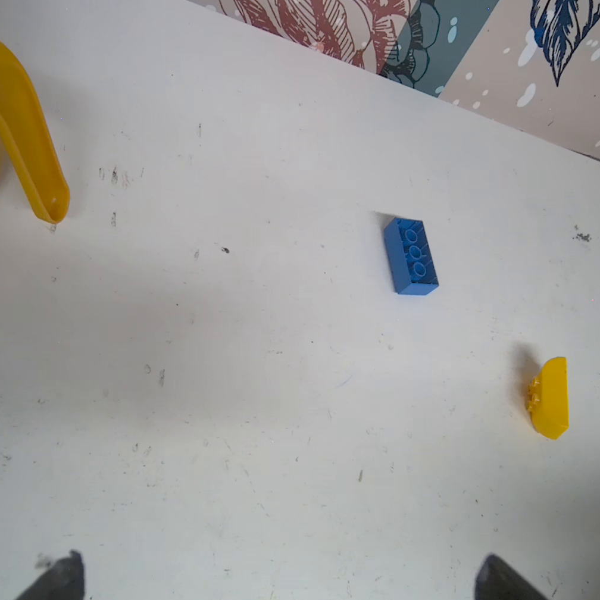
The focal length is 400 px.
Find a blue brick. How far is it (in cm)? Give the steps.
Location: (405, 238)
Endpoints: (401, 218), (418, 295)
Apparent size = √((418 - 401)² + (295 - 218)²) = 79 px
Real size ≈ 6.9 cm
Depth = focal length × real size / apparent size = 400 × 6.9 / 79 = 34.9 cm
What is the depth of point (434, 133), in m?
0.463
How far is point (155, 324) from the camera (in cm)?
28.0
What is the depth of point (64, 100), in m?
0.312
